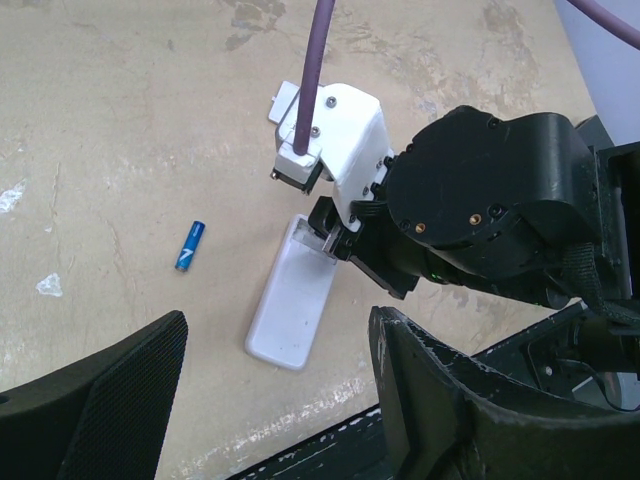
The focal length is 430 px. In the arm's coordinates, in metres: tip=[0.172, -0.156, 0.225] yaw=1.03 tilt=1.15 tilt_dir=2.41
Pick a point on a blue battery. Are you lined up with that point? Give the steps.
Blue battery: pixel (183, 262)
Spot straight below the gripper: (188, 341)
Error right in the image ≈ -0.010 m
Error up in the image ≈ 0.061 m
Image right, in the arm's axes = (cos(yaw), sin(yaw)) = (cos(1.03), sin(1.03)) = (0.515, 0.857)
Image up, in the arm's axes = (-sin(yaw), cos(yaw)) = (-0.857, 0.515)
Move = error right * image right + error up * image up = -0.010 * (0.515, 0.857) + 0.061 * (-0.857, 0.515) = (-0.057, 0.023) m
Target = tip + move = (0.172, -0.156) + (-0.057, 0.023) = (0.115, -0.133) m
Length of the move = sqrt((-0.057)^2 + 0.023^2) = 0.061 m
Lined up (within 0.02 m)? 0.061 >= 0.02, so no
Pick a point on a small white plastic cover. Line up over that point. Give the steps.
Small white plastic cover: pixel (280, 337)
Spot straight below the gripper: (188, 341)
Error right in the image ≈ 0.072 m
Error up in the image ≈ 0.005 m
Image right, in the arm's axes = (cos(yaw), sin(yaw)) = (cos(1.03), sin(1.03)) = (0.515, 0.857)
Image up, in the arm's axes = (-sin(yaw), cos(yaw)) = (-0.857, 0.515)
Move = error right * image right + error up * image up = 0.072 * (0.515, 0.857) + 0.005 * (-0.857, 0.515) = (0.033, 0.064) m
Target = tip + move = (0.172, -0.156) + (0.033, 0.064) = (0.205, -0.092) m
Length of the move = sqrt(0.033^2 + 0.064^2) = 0.072 m
Lined up to begin with (within 0.02 m)? 0.072 >= 0.02, so no
